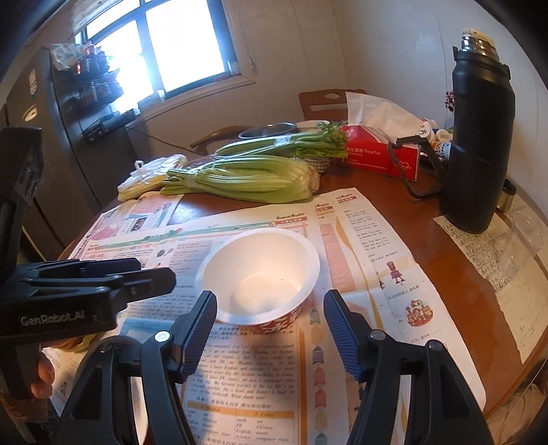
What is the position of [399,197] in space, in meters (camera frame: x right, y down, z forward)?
(0.213, -0.070, 0.300)

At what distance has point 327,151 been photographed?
1.063 feet

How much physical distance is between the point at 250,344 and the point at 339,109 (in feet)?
4.24

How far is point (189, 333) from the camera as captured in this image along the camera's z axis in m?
0.08

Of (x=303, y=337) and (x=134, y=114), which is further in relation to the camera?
(x=134, y=114)

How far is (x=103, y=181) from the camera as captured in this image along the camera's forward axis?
83.3 centimetres

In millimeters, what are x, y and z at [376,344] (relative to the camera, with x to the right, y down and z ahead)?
(41, 41, 67)

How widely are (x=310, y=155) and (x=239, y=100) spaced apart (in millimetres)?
1082

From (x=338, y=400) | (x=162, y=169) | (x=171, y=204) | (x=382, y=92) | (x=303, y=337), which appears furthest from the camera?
(x=382, y=92)

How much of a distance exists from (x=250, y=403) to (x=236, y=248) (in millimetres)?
150

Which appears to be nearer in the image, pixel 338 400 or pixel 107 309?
pixel 107 309

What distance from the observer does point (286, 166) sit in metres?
0.31

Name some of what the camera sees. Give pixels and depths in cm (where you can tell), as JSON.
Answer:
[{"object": "clear plastic cup", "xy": [524, 240]}, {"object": "red tissue box", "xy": [380, 154], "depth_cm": 33.1}, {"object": "tall black flask", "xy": [479, 137]}, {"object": "white paper bowl", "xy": [261, 274], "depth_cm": 23.1}]

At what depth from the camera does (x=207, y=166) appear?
0.42 m

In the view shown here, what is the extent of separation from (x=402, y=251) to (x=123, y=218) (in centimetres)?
58.4

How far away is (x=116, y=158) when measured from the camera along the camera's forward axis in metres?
0.95

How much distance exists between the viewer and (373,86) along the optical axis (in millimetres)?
819

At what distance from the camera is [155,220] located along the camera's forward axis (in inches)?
15.75
